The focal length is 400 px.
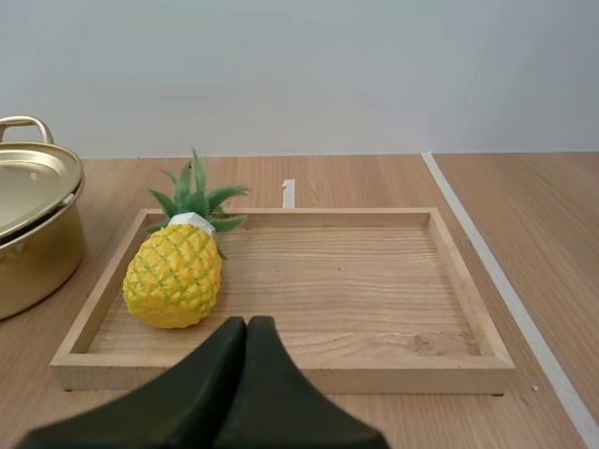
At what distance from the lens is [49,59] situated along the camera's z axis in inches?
16.40

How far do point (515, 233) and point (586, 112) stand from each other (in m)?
0.22

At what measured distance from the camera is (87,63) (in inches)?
16.49

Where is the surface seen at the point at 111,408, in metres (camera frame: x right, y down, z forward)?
(-0.029, 0.028, 0.060)

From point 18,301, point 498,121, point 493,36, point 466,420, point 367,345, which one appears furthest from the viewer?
point 498,121

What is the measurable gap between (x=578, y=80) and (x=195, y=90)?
0.42 m

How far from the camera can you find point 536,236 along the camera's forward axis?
349 mm

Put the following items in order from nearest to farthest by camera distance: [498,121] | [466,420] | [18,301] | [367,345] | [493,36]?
[466,420] → [367,345] → [18,301] → [493,36] → [498,121]

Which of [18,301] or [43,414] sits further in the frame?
[18,301]

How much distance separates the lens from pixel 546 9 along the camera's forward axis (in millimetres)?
392

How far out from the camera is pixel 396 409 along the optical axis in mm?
223

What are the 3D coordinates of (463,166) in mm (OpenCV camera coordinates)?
(186, -66, 455)

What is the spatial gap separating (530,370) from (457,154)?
298mm

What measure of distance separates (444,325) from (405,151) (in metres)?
0.27

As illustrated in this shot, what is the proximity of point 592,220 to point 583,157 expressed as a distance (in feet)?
0.47

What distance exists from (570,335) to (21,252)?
367 millimetres

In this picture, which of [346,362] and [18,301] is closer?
[346,362]

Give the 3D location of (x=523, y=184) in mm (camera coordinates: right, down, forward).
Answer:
(237, -43, 421)

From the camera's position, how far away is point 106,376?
227mm

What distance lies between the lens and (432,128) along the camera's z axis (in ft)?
1.53

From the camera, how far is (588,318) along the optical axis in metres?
0.27

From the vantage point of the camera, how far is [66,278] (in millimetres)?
303

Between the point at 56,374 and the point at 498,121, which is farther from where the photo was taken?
the point at 498,121
